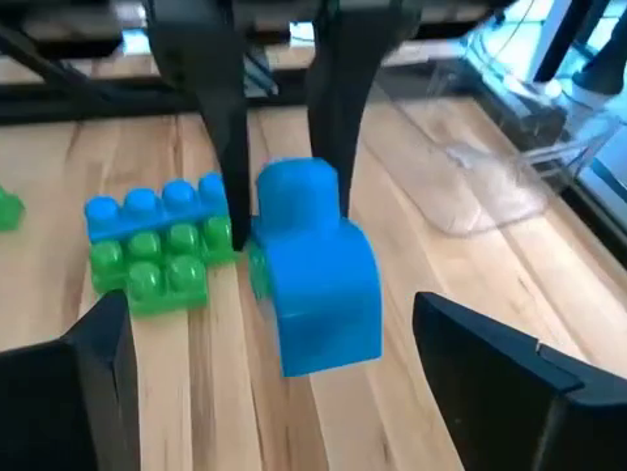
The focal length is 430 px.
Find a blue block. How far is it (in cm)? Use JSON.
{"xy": [150, 213], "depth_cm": 36.1}
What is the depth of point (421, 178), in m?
0.426
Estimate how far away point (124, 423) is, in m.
0.073
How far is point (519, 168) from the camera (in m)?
0.368
